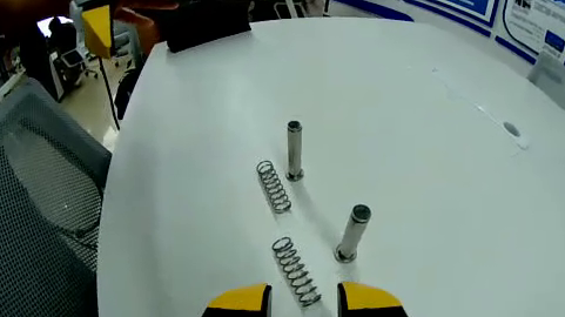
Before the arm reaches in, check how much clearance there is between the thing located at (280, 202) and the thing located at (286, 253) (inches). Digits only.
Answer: 1
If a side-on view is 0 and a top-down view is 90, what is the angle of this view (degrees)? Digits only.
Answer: 44
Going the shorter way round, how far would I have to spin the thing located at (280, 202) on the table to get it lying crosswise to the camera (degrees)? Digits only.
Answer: 68
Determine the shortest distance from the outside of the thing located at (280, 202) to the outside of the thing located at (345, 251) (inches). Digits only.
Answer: 2
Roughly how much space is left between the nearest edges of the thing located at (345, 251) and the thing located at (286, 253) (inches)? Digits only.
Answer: 1
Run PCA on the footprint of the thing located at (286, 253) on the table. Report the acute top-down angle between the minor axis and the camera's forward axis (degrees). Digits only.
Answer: 67
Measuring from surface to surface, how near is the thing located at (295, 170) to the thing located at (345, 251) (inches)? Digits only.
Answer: 3
